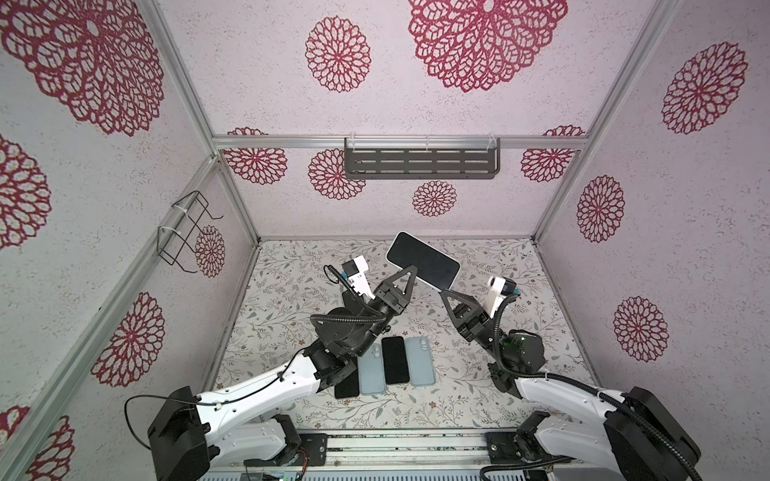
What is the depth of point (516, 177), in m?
1.076
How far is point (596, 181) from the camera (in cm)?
95.4
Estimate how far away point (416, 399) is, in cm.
84.0
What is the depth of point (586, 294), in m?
1.007
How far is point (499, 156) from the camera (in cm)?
91.7
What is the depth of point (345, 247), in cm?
121.0
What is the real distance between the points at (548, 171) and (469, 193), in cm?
27.6
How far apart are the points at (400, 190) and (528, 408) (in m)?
0.810
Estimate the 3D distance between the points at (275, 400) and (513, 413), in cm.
65.2
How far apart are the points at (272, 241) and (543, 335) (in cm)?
107.0
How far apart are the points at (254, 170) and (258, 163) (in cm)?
3.7
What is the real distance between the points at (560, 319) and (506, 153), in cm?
58.6
